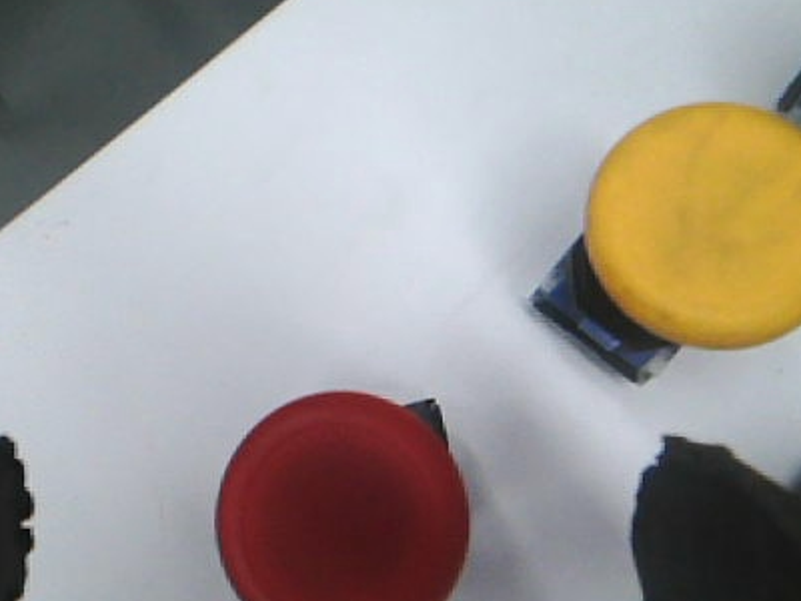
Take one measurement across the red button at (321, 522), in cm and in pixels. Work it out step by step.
Physical size ≈ 3.7 cm
Edges: (217, 522), (467, 522)
Size in the image = 467 - 217 = 250 px
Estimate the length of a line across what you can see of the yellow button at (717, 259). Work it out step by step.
Physical size ≈ 3.7 cm
Edges: (717, 105), (717, 347)
Size in the image = 347 - 105 = 242 px
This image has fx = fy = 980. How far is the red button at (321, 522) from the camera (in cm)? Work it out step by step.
Depth = focal length * physical size / size in the image = 980 * 3.7 / 250 = 14.5 cm
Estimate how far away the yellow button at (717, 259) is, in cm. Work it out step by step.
Depth = focal length * physical size / size in the image = 980 * 3.7 / 242 = 15.0 cm
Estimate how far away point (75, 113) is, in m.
1.025
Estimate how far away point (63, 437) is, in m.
0.226
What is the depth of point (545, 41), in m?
0.229
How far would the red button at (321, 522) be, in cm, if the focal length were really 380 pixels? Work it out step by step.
Depth = focal length * physical size / size in the image = 380 * 3.7 / 250 = 5.6 cm
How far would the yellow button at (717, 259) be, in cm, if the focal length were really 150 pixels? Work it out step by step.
Depth = focal length * physical size / size in the image = 150 * 3.7 / 242 = 2.3 cm
